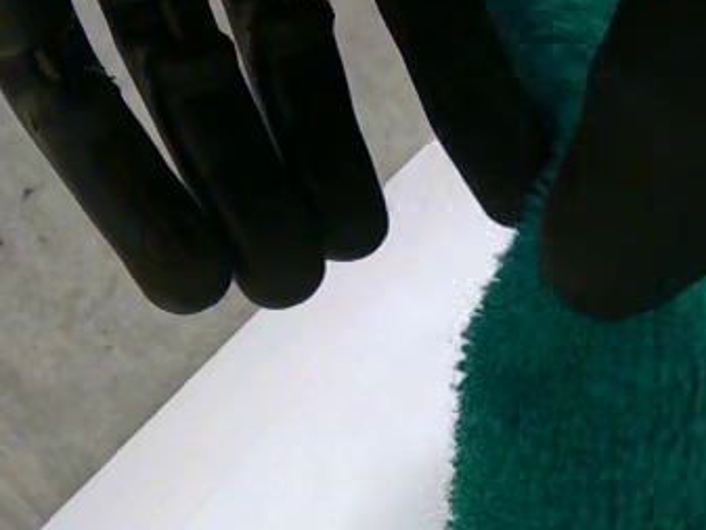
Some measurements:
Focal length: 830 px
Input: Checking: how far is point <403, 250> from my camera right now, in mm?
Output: about 551 millimetres
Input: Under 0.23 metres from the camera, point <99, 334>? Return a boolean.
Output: false
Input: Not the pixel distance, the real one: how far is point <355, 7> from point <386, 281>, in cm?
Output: about 37.3 centimetres
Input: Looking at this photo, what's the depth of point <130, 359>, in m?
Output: about 0.575 metres
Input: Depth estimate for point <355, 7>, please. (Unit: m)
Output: about 0.789 metres
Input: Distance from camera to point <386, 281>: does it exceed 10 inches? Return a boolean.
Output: true
